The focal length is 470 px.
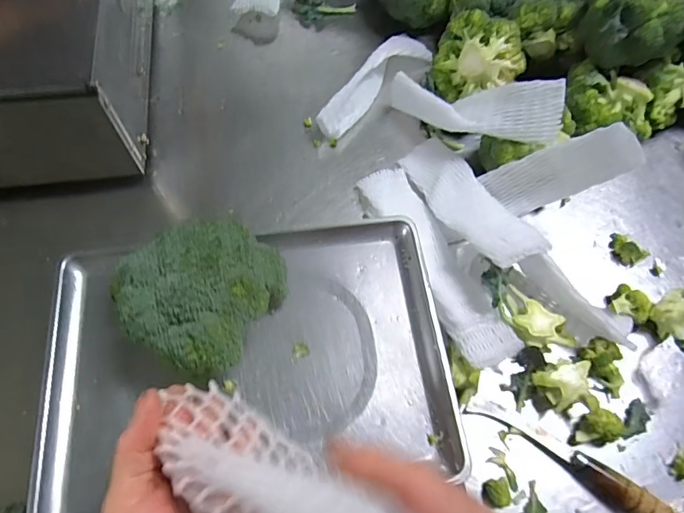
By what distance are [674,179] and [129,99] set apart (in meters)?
0.731

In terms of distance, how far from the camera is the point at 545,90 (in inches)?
20.40

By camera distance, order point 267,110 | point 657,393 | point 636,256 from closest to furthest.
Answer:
point 657,393 < point 636,256 < point 267,110

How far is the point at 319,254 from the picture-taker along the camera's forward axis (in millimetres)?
461

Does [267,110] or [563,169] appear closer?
[563,169]

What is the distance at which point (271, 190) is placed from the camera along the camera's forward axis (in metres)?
0.619

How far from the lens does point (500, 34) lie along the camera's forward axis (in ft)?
2.028

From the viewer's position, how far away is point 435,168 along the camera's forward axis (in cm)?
60.6

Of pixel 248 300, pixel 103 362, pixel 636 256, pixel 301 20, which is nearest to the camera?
pixel 248 300

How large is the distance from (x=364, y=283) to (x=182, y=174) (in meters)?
0.325

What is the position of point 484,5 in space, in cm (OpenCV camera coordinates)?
(19.7, -34.8, 65.0)

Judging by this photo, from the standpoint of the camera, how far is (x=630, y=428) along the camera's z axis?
502mm

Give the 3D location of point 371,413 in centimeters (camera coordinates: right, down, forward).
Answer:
(2.5, 13.4, 40.1)

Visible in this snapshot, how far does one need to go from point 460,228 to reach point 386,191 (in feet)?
0.384

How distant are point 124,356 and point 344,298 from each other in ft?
0.667

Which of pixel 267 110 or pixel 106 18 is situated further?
pixel 267 110

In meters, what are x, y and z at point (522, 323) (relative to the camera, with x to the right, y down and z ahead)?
(0.194, 0.072, 0.505)

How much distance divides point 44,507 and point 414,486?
0.285 m

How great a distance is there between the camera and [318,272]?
0.454 metres

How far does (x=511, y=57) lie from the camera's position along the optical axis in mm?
629

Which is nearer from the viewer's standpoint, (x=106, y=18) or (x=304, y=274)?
(x=304, y=274)

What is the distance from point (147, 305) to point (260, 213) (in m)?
0.278

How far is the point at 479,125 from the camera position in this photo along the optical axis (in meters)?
0.555
